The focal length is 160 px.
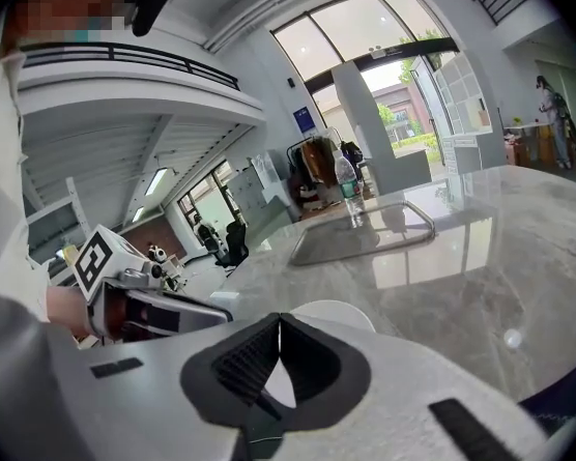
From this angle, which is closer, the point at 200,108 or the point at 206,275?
the point at 200,108

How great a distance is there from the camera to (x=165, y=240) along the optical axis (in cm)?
469.6

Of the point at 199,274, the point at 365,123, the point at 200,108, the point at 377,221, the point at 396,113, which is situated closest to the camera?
the point at 377,221

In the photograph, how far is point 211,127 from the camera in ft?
8.773

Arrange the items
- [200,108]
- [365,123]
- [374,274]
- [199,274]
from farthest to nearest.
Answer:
[199,274] → [200,108] → [365,123] → [374,274]

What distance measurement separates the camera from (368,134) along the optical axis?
140.9 cm

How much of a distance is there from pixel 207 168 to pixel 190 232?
7.874 ft

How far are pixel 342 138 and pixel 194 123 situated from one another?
113.63 inches

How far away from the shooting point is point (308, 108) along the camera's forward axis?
2.605 m

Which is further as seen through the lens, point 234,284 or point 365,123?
point 365,123

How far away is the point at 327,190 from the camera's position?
290.5cm

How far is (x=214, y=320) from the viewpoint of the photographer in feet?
0.419

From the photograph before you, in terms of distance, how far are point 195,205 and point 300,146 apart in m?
4.207

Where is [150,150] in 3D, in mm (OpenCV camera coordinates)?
(-2202, -1322, 1850)

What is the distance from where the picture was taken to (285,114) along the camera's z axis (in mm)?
2795

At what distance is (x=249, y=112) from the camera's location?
252.5 cm

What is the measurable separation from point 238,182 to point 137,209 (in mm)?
3348

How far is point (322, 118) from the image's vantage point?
279.5cm

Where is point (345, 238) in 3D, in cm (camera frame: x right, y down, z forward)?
(15.6, 2.2, 41.1)

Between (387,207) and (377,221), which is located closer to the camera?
(377,221)

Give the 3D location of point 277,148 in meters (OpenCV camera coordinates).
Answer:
(-0.221, -1.765, 3.141)

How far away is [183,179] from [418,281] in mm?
5676

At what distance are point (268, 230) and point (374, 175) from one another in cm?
222.2
